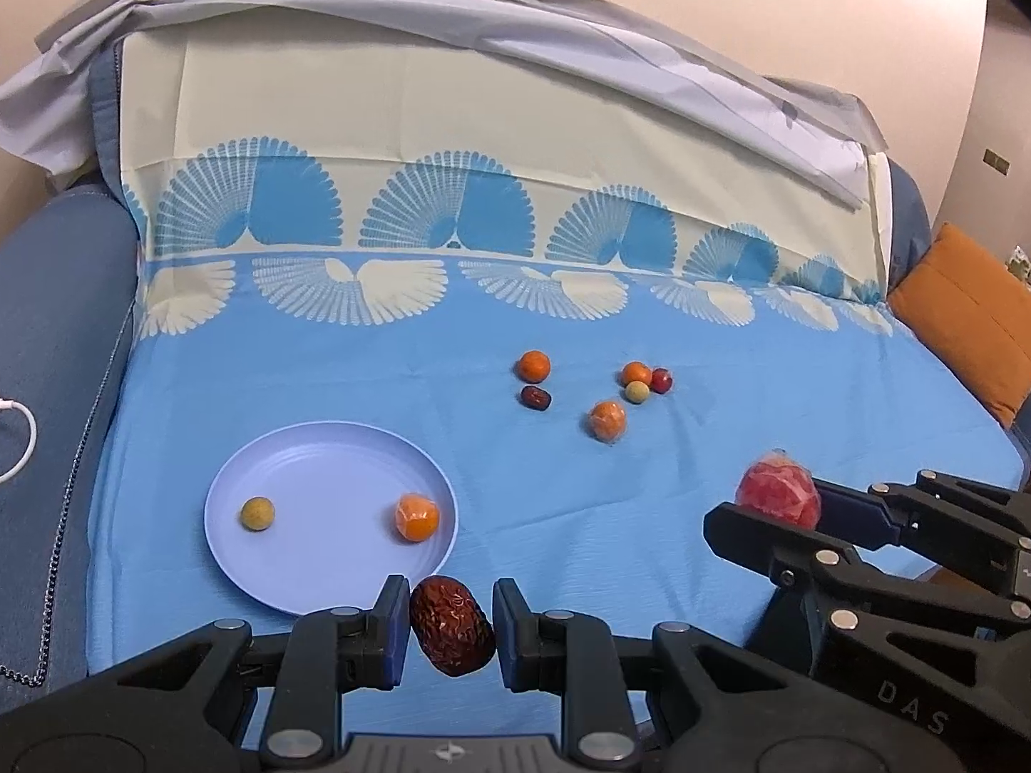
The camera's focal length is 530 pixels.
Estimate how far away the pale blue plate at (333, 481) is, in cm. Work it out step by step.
True span ≈ 19.9 cm
Edges: (205, 527), (456, 504)
Apparent span = √((456 - 205)² + (527 - 504)²) = 252 px
Distance from the camera = focal length × true span / apparent span = 530 × 19.9 / 252 = 41.9 cm
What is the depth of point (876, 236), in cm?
96.7
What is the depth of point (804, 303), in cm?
93.1
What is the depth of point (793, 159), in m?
0.781
